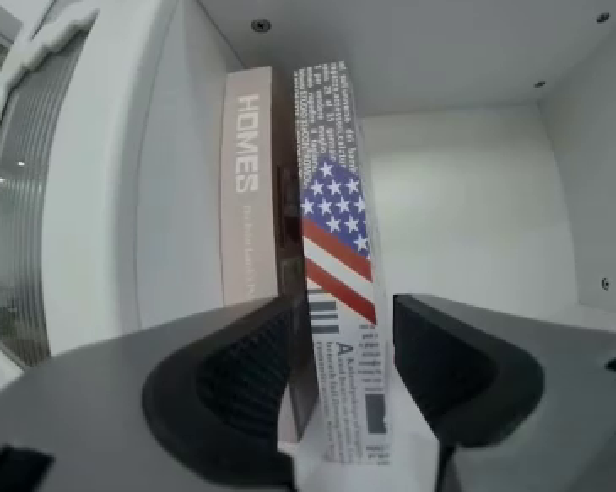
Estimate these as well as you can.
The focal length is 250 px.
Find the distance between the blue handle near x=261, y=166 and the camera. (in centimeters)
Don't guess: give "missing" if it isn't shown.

missing

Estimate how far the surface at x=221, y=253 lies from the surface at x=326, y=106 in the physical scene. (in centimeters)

Somewhere around 11.4 centimetres.

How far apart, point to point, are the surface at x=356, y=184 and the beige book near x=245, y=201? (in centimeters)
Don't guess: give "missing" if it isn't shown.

About 7.3 centimetres, straight-line.

